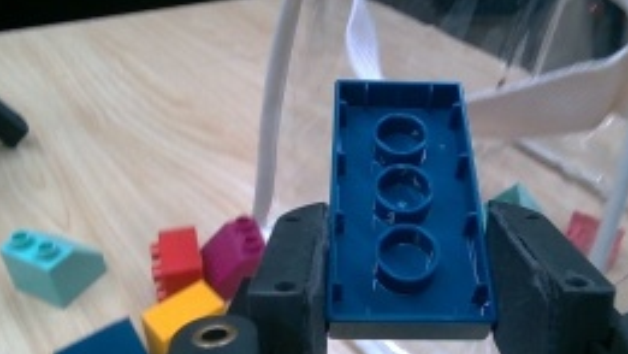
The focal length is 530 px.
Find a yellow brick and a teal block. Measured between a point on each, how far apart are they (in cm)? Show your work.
Yellow brick: pixel (198, 302), depth ≈ 23.8 cm
Teal block: pixel (56, 266), depth ≈ 25.0 cm
Difference across the image ≈ 7.4 cm
Depth difference = 25.0 - 23.8 = 1.2 cm
Straight-line distance = sqrt(difference across the image^2 + depth difference^2) = sqrt(7.4^2 + 1.2^2) = 7.5 cm
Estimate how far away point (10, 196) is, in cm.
32.6
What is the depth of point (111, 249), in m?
0.299
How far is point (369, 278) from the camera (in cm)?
9.3
